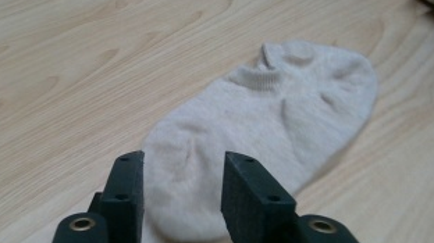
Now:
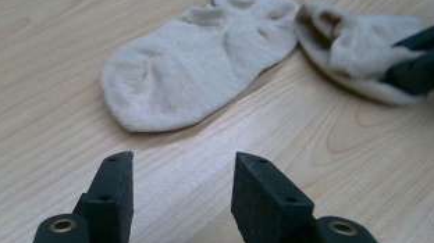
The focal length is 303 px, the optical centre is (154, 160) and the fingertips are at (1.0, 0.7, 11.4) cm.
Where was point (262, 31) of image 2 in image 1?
[326, 97]
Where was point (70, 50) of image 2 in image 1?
[102, 118]
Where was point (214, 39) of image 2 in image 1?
[269, 108]
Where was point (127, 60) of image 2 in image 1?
[167, 140]
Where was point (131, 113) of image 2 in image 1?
[172, 212]
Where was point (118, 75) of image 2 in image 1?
[158, 159]
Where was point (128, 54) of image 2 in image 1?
[169, 132]
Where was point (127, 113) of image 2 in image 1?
[168, 214]
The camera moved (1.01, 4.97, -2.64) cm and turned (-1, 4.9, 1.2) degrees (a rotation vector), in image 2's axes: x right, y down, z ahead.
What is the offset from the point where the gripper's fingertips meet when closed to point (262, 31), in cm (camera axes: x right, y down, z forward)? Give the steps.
Match in image 1: (326, 97)
Lens distortion: small
With the camera's turn undone = (326, 97) rotated by (1, -4.9, -1.2) degrees = (292, 91)
Shift in y = 91 − 31 = 60 px
Pixels from centre = 91 − 160 = -69 px
Depth = (focal length × move down − pixels from centre × move ahead) / shift = (303 × 4.97 − (-69) × (-2.64)) / 60 = (1505.91 − 182.16) / 60 = 1323.75 / 60 = 22.1 cm
Right of the camera = (x − centre x) × depth / focal length = (262 − 154) × 22.1 / 303 = 7.9 cm
Down from the camera = (y − centre y) × depth / focal length = (31 − 160) × 22.1 / 303 = -9.4 cm
From the fingertips = (right, down, depth) − fingertips = (7.9, -9.4, 22.1) − (1.0, 0.7, 11.4) = (6.9, -10.1, 10.7) cm
Between the fingers? no
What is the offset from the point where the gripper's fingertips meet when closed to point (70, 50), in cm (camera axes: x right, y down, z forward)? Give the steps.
Match in image 1: (102, 118)
Lens distortion: small
With the camera's turn undone = (102, 118) rotated by (1, -4.9, -1.2) degrees = (74, 113)
Shift in y = 113 − 50 = 63 px
Pixels from centre = 113 − 160 = -47 px
Depth = (focal length × move down − pixels from centre × move ahead) / shift = (303 × 4.97 − (-47) × (-2.64)) / 63 = (1505.91 − 124.08) / 63 = 1381.83 / 63 = 21.9 cm
Right of the camera = (x − centre x) × depth / focal length = (70 − 154) × 21.9 / 303 = -6.1 cm
Down from the camera = (y − centre y) × depth / focal length = (50 − 160) × 21.9 / 303 = -8.0 cm
From the fingertips = (right, down, depth) − fingertips = (-6.1, -8.0, 21.9) − (1.0, 0.7, 11.4) = (-7.1, -8.7, 10.5) cm
Between the fingers? no
